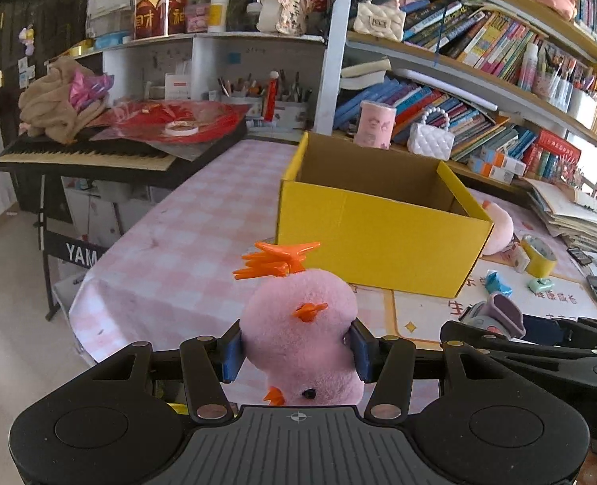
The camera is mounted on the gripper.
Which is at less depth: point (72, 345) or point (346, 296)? Point (346, 296).
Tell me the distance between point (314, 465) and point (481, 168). 0.897 meters.
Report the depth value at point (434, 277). 0.331 meters.
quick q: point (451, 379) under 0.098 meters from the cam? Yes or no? Yes.
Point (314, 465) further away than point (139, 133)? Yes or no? No.
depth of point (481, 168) 0.722 meters.
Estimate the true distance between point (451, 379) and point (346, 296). 0.063 meters.
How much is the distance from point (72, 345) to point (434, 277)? 1.316 meters.
